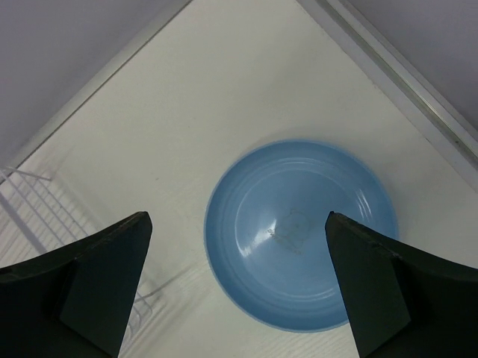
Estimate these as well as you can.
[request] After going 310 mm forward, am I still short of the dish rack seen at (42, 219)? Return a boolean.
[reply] false
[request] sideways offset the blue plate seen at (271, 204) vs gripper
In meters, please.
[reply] Should be 0.038 m to the right.
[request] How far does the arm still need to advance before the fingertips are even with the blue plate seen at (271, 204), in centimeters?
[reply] It's 11.2 cm.
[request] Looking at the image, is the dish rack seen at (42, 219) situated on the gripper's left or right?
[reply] Pretty sure it's left.
